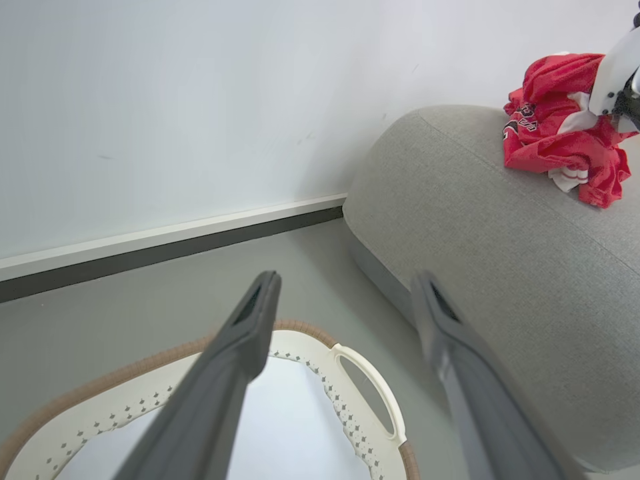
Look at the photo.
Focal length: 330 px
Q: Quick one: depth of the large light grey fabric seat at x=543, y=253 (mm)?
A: Maybe 361 mm.
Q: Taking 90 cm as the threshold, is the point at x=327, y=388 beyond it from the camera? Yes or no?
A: no
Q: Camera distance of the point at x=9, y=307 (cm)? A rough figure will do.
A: I'd say 42 cm.
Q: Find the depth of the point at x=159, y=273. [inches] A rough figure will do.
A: The camera is 21 in from the point at x=159, y=273.
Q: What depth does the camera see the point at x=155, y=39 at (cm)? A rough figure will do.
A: 35 cm or so.
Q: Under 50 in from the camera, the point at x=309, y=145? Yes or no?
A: yes
